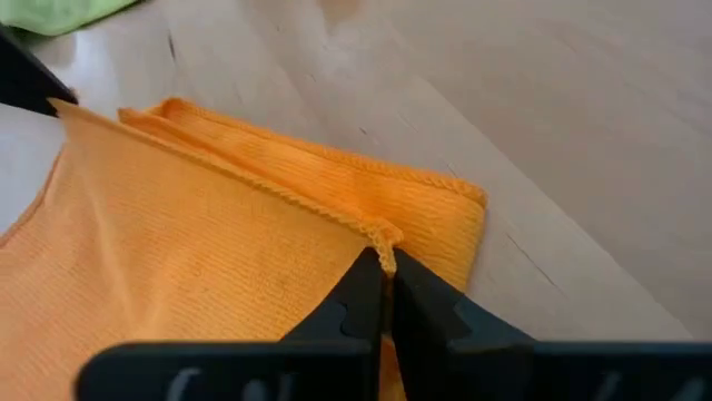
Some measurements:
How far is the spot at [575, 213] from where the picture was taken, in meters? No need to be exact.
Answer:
About 0.11 meters from the camera.
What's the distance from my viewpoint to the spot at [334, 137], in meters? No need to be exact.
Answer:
0.16 meters, roughly.
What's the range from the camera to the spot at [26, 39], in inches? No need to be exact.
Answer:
13 inches.
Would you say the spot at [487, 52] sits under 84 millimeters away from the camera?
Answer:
no
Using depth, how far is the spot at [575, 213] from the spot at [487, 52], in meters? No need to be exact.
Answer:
Straight line: 0.07 meters.
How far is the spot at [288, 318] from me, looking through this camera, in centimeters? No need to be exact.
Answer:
It's 12 centimeters away.
